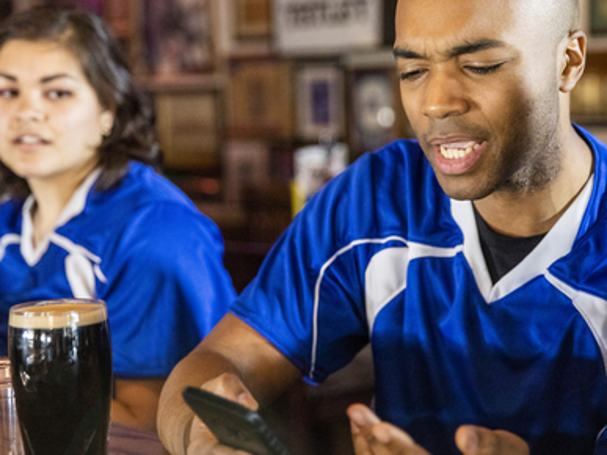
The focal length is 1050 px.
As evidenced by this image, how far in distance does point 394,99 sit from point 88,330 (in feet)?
10.00

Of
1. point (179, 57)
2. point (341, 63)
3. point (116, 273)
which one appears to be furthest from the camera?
point (179, 57)

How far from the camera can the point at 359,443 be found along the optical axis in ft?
3.11

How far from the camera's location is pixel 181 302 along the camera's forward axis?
1.83 metres

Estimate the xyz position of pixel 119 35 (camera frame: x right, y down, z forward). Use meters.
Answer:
(-0.96, -1.01, 5.47)

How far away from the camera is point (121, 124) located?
2.05m

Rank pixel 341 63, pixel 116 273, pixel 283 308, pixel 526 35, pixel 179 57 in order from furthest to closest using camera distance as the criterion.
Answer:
pixel 179 57 → pixel 341 63 → pixel 116 273 → pixel 283 308 → pixel 526 35

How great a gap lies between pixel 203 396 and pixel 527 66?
0.61m

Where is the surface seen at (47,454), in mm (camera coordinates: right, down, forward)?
(-252, 223, 1039)

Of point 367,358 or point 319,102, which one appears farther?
point 319,102

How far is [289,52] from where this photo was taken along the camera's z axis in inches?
175

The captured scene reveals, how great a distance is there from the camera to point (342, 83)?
4.23 m

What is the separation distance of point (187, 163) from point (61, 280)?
3.27 m

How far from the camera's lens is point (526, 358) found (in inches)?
55.8

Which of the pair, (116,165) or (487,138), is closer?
(487,138)

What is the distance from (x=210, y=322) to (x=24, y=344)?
0.84 metres

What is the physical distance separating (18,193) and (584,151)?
1.24m

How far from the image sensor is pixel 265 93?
4.66 metres

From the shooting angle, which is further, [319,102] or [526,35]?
[319,102]

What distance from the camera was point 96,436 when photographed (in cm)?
105

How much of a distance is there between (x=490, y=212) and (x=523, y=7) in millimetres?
301

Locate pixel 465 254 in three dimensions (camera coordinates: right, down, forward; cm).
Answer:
(22, 4, 146)

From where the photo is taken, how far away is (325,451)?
262 centimetres
